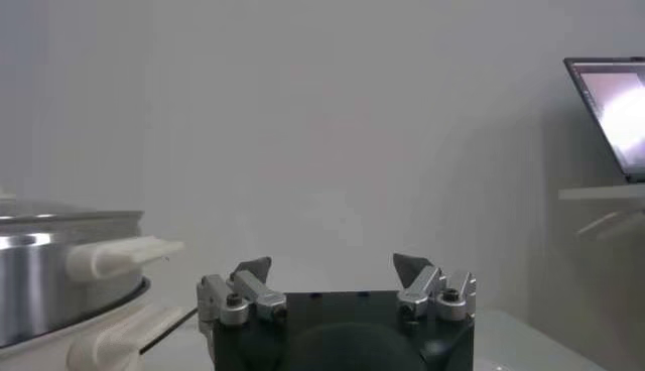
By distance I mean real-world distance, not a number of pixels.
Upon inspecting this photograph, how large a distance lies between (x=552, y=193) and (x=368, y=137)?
36.2 cm

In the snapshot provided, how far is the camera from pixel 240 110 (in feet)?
1.949

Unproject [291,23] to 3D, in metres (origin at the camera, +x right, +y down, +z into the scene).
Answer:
(-0.060, -0.303, 0.597)

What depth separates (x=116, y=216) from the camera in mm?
262

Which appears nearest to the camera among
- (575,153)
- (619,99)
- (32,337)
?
(32,337)

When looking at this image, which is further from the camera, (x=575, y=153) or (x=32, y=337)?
(x=575, y=153)

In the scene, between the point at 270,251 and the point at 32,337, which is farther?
the point at 270,251

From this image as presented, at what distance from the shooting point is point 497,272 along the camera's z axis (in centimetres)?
60.3

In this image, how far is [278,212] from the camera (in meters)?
0.594

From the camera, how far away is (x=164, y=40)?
587 millimetres

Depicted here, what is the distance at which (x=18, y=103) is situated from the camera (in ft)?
1.872

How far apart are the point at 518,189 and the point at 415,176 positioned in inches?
7.71

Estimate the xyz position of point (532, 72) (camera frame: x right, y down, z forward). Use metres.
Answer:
(0.393, -0.225, 0.622)

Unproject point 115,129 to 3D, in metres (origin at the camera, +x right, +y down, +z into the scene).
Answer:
(-0.370, -0.109, 0.581)

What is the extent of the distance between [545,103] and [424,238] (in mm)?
346

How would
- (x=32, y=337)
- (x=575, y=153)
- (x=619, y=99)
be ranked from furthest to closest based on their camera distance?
(x=575, y=153) → (x=619, y=99) → (x=32, y=337)

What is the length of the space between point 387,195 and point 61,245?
479 mm

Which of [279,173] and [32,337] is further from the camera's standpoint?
[279,173]

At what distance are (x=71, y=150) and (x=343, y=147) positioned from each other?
0.479 metres

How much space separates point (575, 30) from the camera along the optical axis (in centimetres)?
63.1

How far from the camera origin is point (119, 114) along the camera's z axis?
582mm

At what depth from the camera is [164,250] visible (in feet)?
0.875

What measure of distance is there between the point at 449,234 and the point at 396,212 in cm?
10.6
